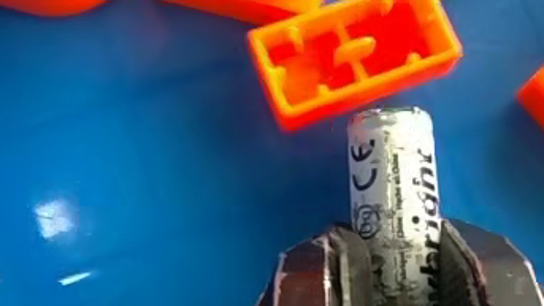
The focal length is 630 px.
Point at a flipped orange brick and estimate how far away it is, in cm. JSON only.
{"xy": [357, 51], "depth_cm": 10.7}
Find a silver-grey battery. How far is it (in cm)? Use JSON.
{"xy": [395, 197], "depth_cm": 9.5}
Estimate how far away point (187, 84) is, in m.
0.12
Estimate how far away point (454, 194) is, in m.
0.12
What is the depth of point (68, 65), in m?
0.12
